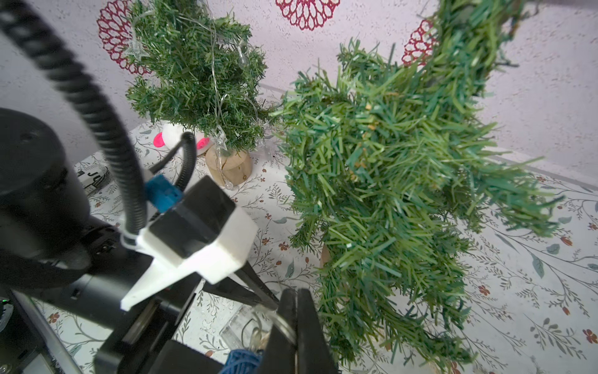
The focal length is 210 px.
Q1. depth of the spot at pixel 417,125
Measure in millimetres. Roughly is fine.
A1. ~119 mm

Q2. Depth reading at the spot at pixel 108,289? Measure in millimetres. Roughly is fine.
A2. ~145 mm

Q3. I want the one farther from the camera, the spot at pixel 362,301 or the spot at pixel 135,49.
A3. the spot at pixel 135,49

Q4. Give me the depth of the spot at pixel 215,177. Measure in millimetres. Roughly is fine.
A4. ~464 mm

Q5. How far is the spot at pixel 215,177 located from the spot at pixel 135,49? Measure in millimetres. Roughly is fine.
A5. ~241 mm

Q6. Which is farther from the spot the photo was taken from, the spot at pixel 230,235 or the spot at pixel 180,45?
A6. the spot at pixel 180,45

